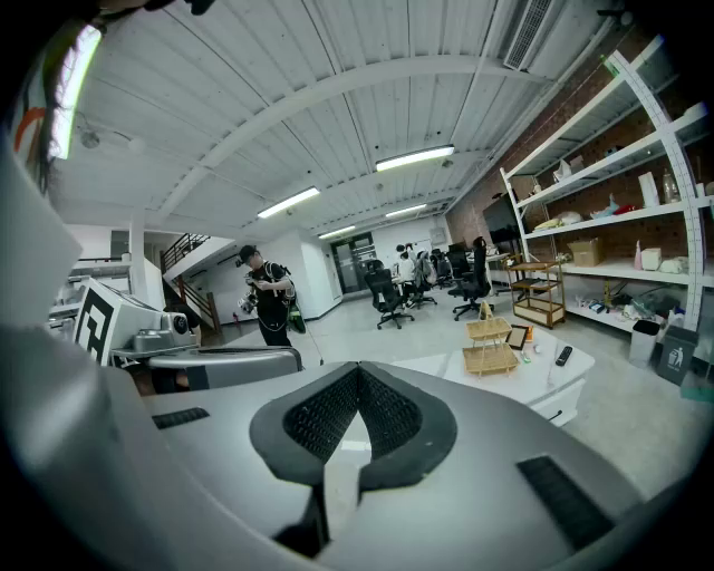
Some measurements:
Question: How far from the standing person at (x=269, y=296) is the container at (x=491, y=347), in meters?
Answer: Estimated: 1.865 meters.

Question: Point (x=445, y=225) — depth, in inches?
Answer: The depth is 197.1 inches.

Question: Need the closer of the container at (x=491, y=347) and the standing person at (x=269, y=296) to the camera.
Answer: Closer: the container

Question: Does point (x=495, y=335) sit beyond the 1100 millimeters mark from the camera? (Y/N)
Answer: N

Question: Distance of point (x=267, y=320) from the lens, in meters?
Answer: 1.609 meters from the camera.

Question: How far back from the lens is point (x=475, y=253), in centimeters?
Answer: Point (x=475, y=253) sits about 198.8 centimeters away.

